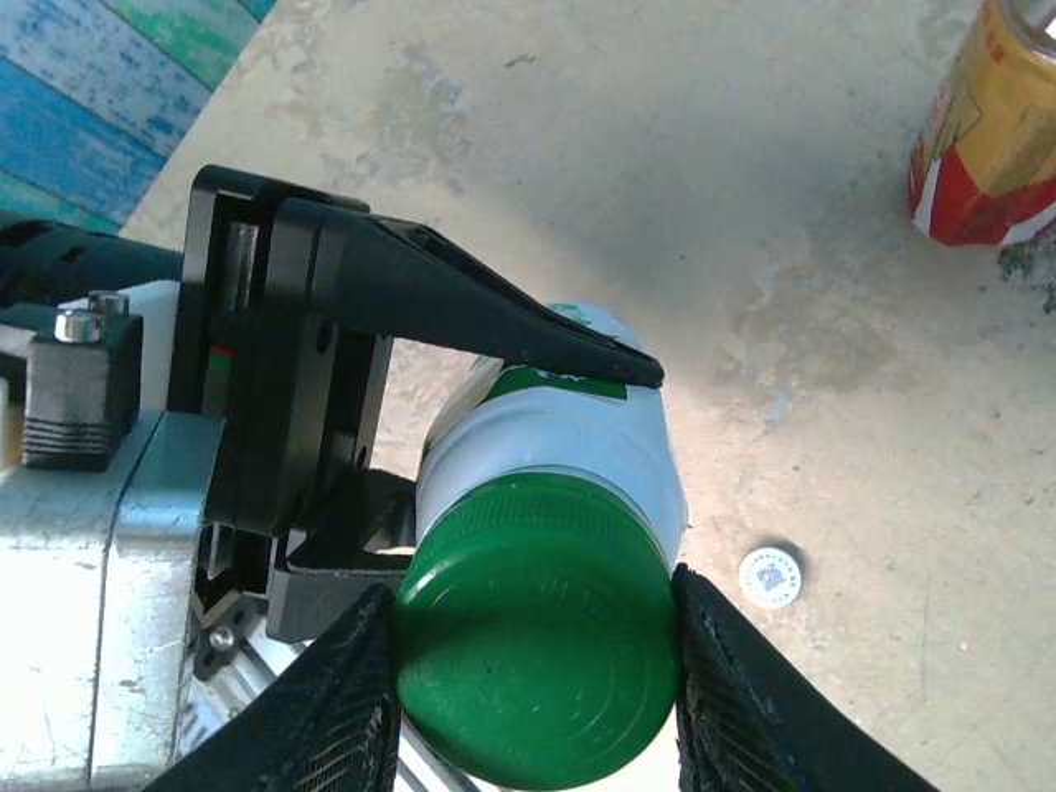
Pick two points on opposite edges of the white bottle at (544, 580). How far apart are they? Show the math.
Actual size: about 3.6 cm
Endpoints: (415, 558), (671, 603)
Size in pixels = sqrt((671 - 415)^2 + (603 - 558)^2) = 260 px
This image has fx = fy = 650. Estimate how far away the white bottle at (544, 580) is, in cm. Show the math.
Depth = focal length * actual size / size in pixels = 650 * 3.6 / 260 = 9.0 cm
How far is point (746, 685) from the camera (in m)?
0.07
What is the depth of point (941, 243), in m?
0.34
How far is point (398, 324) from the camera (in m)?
0.13
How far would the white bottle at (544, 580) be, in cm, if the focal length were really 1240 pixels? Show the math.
Depth = focal length * actual size / size in pixels = 1240 * 3.6 / 260 = 17.2 cm
